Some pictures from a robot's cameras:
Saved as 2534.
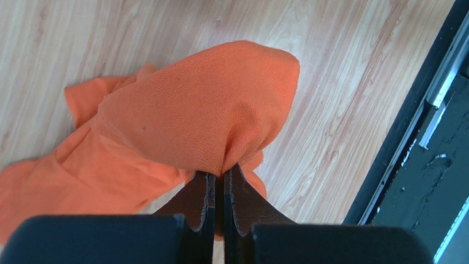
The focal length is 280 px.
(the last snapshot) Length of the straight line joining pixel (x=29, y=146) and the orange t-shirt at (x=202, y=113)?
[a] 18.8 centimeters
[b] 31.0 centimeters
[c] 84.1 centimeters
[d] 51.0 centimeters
[b]
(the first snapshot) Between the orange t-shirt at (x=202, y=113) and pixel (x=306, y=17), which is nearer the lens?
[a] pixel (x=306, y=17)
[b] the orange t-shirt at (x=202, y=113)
[b]
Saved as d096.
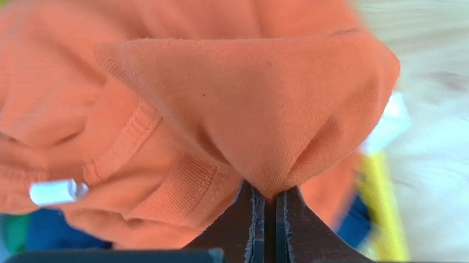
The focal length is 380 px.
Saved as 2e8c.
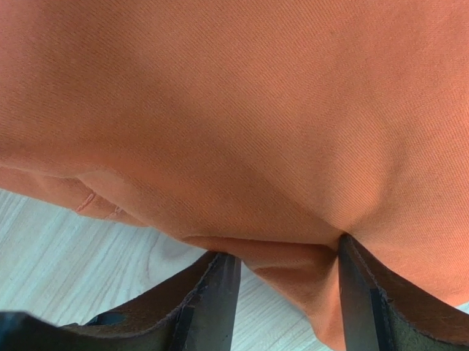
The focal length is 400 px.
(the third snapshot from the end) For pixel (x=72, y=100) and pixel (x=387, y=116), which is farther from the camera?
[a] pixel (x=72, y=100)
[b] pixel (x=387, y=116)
[b]
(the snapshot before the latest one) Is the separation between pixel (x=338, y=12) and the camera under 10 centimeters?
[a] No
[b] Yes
[a]
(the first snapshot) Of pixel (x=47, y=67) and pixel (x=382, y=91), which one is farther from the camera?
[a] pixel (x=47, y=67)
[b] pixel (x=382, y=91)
[b]
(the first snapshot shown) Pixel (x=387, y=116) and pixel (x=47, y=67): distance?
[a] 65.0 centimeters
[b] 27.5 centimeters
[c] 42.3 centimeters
[c]
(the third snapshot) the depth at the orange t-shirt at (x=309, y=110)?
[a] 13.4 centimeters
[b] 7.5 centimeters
[a]
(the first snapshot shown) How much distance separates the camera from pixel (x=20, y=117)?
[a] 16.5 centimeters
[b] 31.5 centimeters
[b]
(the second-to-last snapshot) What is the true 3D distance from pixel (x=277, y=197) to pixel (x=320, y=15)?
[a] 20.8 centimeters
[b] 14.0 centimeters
[b]
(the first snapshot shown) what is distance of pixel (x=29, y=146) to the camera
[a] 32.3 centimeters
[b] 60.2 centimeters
[a]
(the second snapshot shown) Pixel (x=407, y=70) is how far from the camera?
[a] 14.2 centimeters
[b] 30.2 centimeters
[b]
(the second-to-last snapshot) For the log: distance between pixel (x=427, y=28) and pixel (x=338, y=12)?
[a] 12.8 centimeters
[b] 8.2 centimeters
[a]
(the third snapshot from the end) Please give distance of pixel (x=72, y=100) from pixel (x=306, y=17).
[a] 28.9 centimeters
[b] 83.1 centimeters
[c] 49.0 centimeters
[a]
